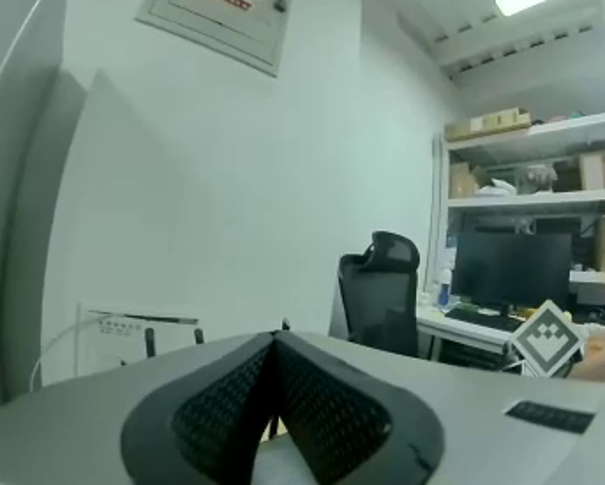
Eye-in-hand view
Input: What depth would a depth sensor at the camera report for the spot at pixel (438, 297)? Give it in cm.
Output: 150.3
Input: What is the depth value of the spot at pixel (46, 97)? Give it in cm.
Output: 51.5
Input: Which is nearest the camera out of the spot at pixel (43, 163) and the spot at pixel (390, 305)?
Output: spot at pixel (43, 163)
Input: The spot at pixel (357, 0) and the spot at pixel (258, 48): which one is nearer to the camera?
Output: spot at pixel (258, 48)
